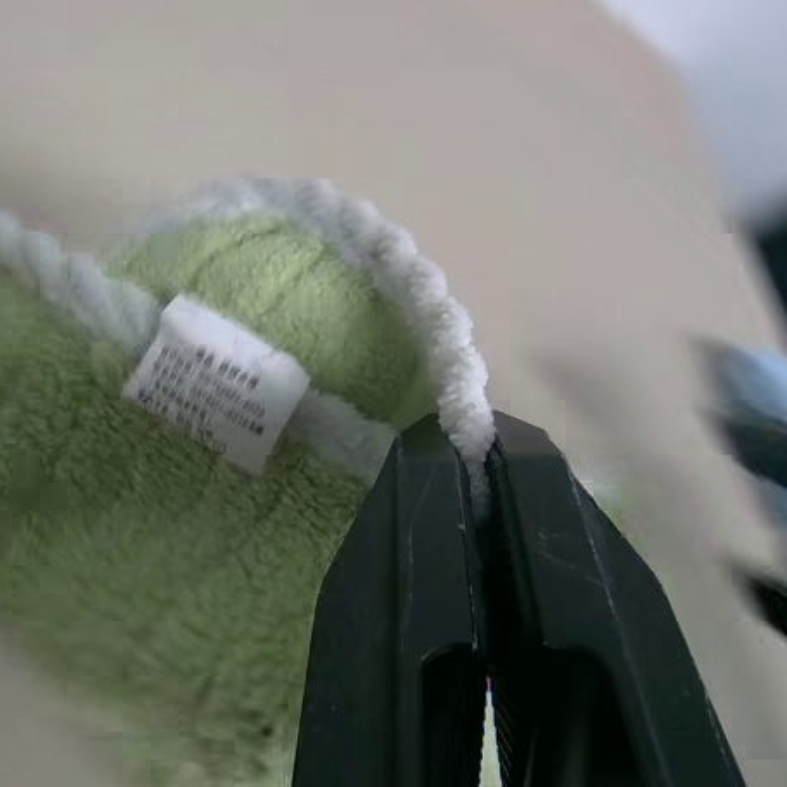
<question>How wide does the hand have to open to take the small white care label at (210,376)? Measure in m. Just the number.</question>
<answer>0.023</answer>
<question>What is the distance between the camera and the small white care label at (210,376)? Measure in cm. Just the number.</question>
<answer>10.2</answer>
